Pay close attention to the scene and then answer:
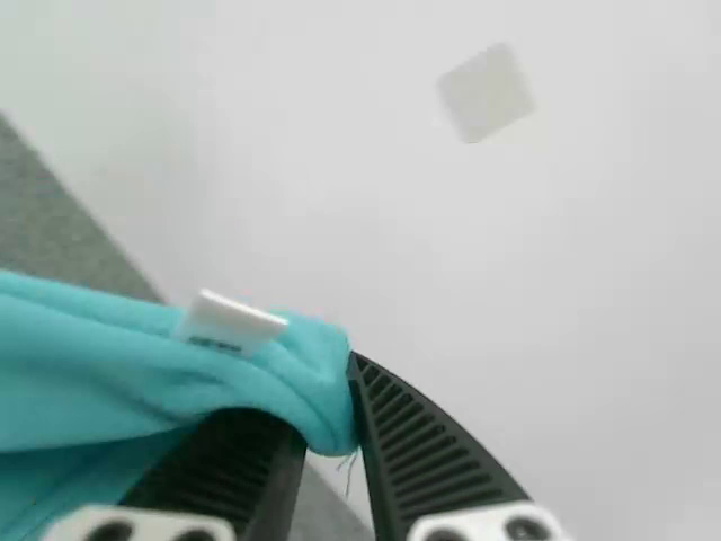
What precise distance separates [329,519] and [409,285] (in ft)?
0.920

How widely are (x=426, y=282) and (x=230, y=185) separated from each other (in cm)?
20.7

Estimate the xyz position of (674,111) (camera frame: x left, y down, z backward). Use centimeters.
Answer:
(-23.5, -12.4, -39.6)

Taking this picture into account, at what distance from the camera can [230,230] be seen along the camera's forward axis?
49.7 centimetres

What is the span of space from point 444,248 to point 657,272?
188 mm

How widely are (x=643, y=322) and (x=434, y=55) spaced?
1.004 ft

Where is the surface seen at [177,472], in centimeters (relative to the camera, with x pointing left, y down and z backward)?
(3.3, 3.4, -8.7)

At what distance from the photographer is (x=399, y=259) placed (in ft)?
1.589

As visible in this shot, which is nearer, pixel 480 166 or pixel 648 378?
pixel 480 166

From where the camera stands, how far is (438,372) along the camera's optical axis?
53.0 centimetres

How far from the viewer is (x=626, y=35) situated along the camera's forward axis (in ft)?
1.235

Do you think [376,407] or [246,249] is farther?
[246,249]

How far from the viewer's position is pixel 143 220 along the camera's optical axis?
19.60 inches

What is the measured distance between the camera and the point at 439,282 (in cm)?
48.8

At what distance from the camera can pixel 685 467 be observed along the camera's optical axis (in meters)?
0.521

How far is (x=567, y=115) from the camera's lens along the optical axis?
16.08 inches

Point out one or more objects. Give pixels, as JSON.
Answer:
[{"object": "teal shirt", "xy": [135, 351]}]

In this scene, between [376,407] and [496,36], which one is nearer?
[376,407]
